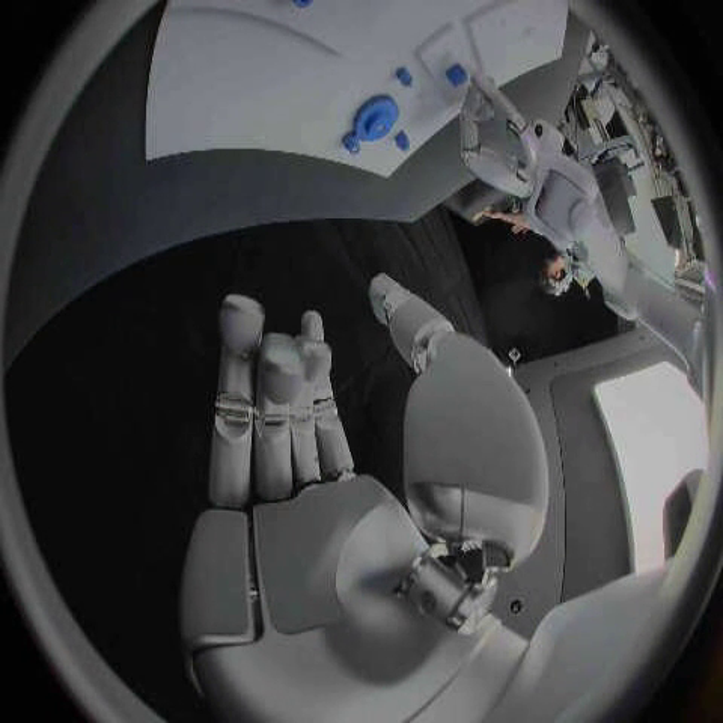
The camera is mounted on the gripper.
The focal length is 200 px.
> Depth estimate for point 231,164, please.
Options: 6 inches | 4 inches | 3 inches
6 inches
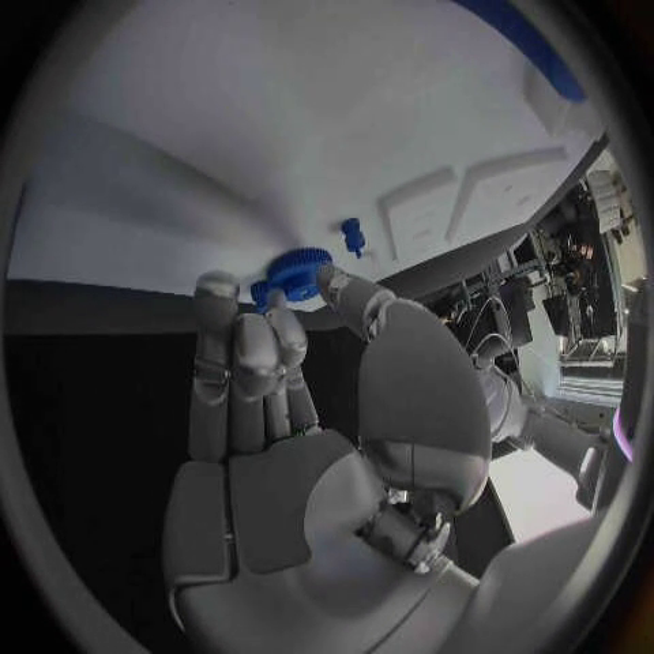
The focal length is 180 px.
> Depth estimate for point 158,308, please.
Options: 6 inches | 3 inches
6 inches
